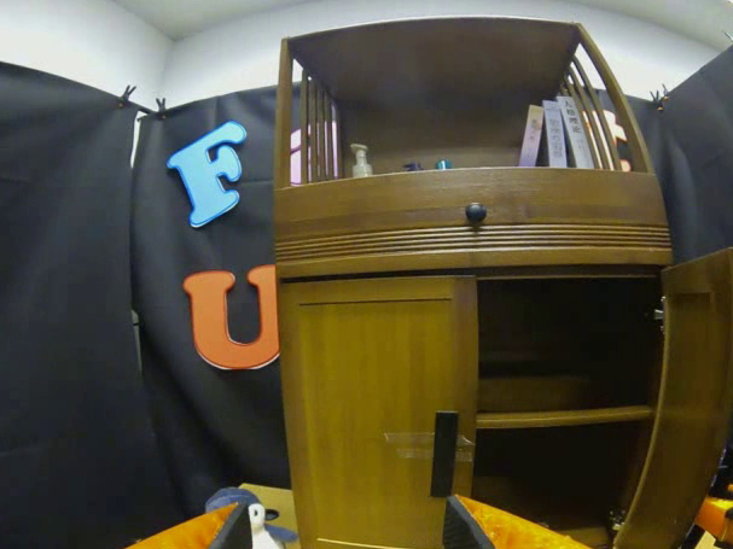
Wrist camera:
Work out how far the spot at x=244, y=101 is from the camera's viewpoint.
[A] 543 millimetres
[B] 1933 millimetres
[C] 288 millimetres
[D] 1025 millimetres
D
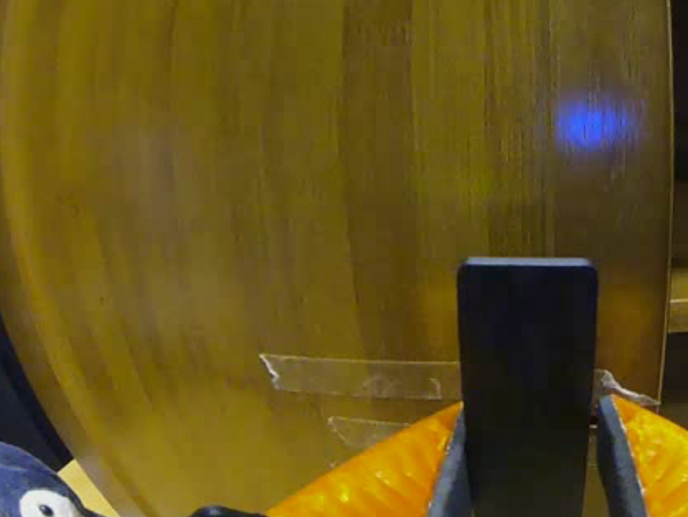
Work out how far the spot at x=183, y=486 is from the camera's viewpoint.
[A] 217 millimetres
[B] 116 millimetres
A
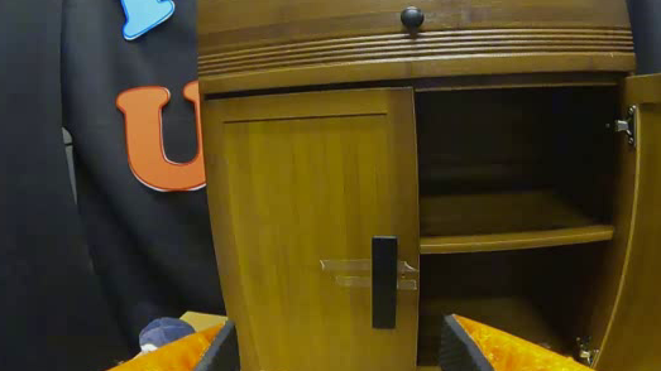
Work out how far the spot at x=327, y=57 is from the camera's viewpoint.
[A] 100 millimetres
[B] 445 millimetres
[C] 938 millimetres
[D] 211 millimetres
B
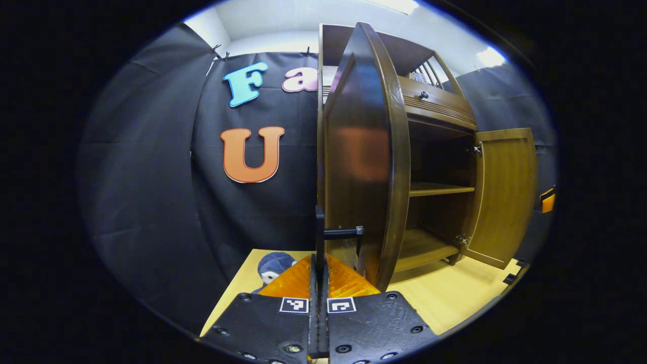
Work out how far the spot at x=229, y=221 is from the camera's viewpoint.
[A] 463 millimetres
[B] 221 millimetres
[C] 671 millimetres
[D] 320 millimetres
C
